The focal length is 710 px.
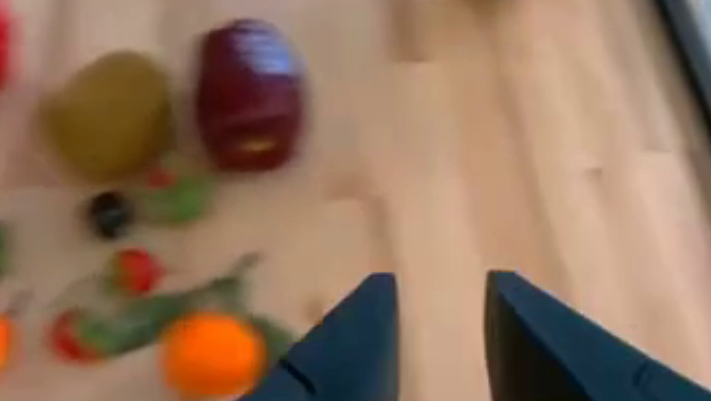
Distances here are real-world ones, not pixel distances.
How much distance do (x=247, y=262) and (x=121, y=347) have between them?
0.08m

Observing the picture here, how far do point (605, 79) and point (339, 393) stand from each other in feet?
1.51

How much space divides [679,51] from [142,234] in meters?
0.39

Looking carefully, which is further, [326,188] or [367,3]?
[367,3]

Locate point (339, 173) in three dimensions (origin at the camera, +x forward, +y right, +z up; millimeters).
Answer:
(418, -9, 16)

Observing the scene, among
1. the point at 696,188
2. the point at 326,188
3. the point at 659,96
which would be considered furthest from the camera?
the point at 659,96

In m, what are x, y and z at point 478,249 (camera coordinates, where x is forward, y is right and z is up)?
(0.410, 0.072, -0.028)

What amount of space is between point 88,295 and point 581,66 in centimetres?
34.5

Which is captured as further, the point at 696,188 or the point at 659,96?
the point at 659,96

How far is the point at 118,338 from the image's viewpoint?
35.2cm

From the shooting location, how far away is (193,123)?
0.39 m

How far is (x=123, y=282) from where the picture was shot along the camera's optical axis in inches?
14.11

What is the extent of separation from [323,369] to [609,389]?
28 mm

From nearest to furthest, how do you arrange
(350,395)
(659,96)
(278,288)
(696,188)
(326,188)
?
(350,395), (278,288), (326,188), (696,188), (659,96)

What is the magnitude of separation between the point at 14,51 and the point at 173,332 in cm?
20.9

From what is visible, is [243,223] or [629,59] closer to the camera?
[243,223]

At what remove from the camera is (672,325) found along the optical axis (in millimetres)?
406

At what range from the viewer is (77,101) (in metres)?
0.36

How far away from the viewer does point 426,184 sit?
0.42 metres

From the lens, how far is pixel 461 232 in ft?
1.35

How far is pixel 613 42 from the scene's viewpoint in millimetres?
500

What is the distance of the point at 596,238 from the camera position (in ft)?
1.39

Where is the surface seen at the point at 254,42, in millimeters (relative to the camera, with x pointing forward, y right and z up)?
(383, -54, 85)
